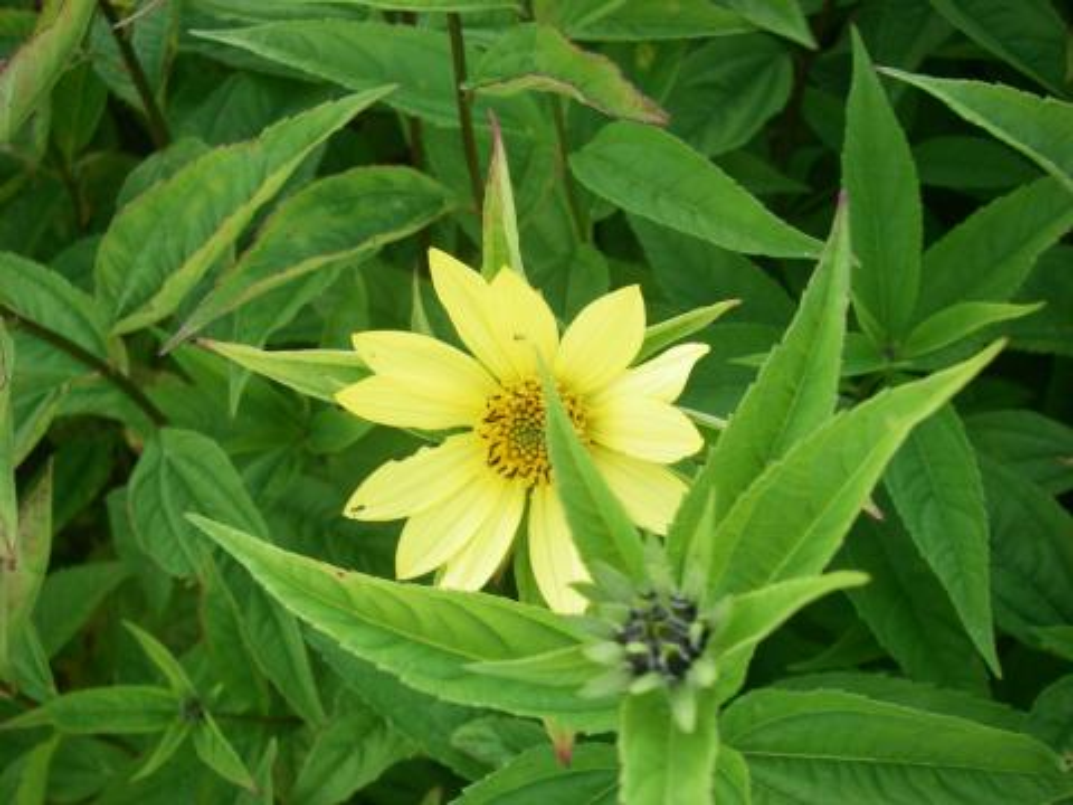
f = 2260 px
Work out how far the green leaf @ <419, 629> is from the camera's viewpoint.

0.341 m

Going by depth from the camera, is the flower stem @ <466, 108> the nearer one relative to the pale yellow petal @ <425, 365>? Write 1 for yes and 0 for no.

0

Could you check if the flower center disc @ <521, 432> is closer to the camera than 0.52 m? Write 1 for yes and 0 for no.

1

I'm wondering how far the pale yellow petal @ <425, 365> is from the flower stem @ <466, 108>.

0.077 m

Along the viewing direction, how far away is the yellow flower @ <510, 425>?

0.393 m

Of the two, the point at <206, 486> and the point at <729, 470>, which is closest to the camera?

The point at <729, 470>

From where this photo was taken, how far away is the point at <995, 271>?

0.439 m

